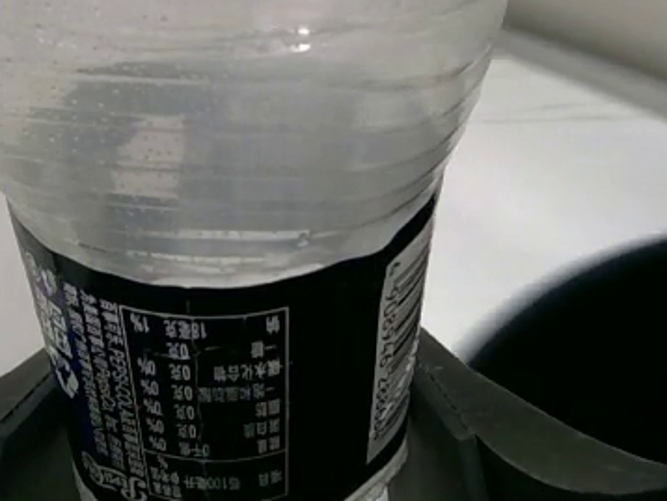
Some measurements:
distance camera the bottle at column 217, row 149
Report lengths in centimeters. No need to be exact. roughly 7 cm
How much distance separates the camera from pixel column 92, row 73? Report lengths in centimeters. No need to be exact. roughly 7 cm
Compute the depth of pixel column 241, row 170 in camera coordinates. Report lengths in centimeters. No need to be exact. roughly 7 cm
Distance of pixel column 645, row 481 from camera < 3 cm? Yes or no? no
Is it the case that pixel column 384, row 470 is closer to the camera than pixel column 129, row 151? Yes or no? no
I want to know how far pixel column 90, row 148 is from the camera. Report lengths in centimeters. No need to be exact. roughly 7 cm
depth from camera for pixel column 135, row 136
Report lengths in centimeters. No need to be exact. roughly 7 cm
